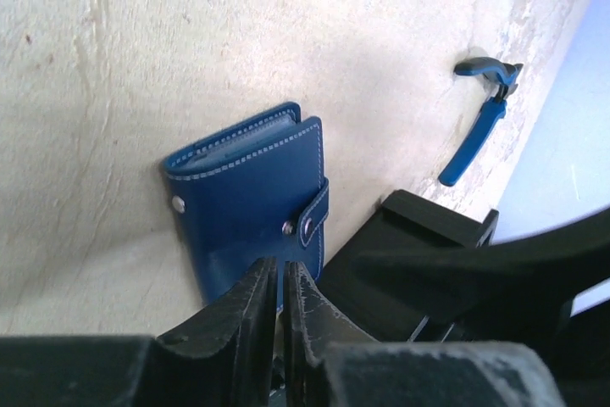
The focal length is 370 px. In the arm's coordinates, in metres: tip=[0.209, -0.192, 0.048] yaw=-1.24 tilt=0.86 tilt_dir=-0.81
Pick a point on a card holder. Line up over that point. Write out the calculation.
Card holder: at (247, 181)
Spot straight below the gripper: (241, 240)
Offset right in the picture ≈ 0.005 m
Offset up in the picture ≈ 0.028 m
Picture right, in the arm's axes = (cos(yaw), sin(yaw)) = (cos(-1.24), sin(-1.24)) = (0.325, -0.946)
Picture up, in the arm's axes = (-sin(yaw), cos(yaw)) = (0.946, 0.325)
Move = offset right × picture right + offset up × picture up = 0.005 × (0.325, -0.946) + 0.028 × (0.946, 0.325) = (0.028, 0.004) m
Goal = tip + move = (0.209, -0.192) + (0.028, 0.004) = (0.237, -0.188) m
Length of the move = √(0.028² + 0.004²) = 0.028 m
Lined up already (within 0.02 m)? 0.028 ≥ 0.02, so no
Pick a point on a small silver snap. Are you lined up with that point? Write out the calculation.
Small silver snap: at (178, 203)
Spot straight below the gripper: (241, 240)
Offset right in the picture ≈ -0.024 m
Offset up in the picture ≈ 0.026 m
Picture right, in the arm's axes = (cos(yaw), sin(yaw)) = (cos(-1.24), sin(-1.24)) = (0.325, -0.946)
Picture up, in the arm's axes = (-sin(yaw), cos(yaw)) = (0.946, 0.325)
Move = offset right × picture right + offset up × picture up = -0.024 × (0.325, -0.946) + 0.026 × (0.946, 0.325) = (0.017, 0.031) m
Goal = tip + move = (0.209, -0.192) + (0.017, 0.031) = (0.226, -0.161) m
Length of the move = √(0.017² + 0.031²) = 0.035 m
Lined up (within 0.02 m)? 0.035 ≥ 0.02, so no
